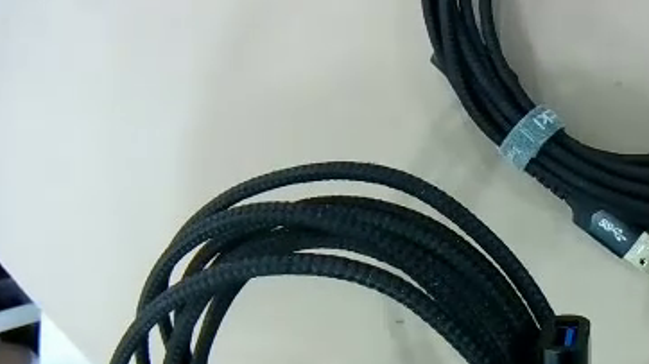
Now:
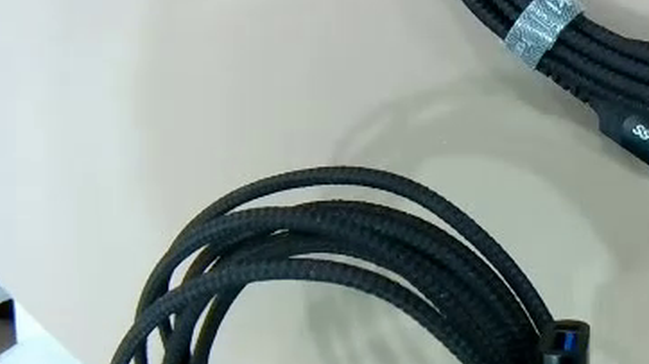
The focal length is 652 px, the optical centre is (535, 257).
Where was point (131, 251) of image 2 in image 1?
hidden
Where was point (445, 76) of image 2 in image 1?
[452, 169]
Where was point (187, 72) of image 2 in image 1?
[235, 144]
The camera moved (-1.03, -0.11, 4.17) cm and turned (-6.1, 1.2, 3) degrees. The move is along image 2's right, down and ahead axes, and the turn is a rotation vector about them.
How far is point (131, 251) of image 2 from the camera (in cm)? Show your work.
Same point in image 1: hidden, so can't triangulate
Estimated depth ≈ 25.2 cm
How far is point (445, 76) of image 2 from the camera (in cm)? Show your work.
Same point in image 1: (452, 169)
Lens distortion: too large to triangulate
Estimated depth ≈ 18.5 cm
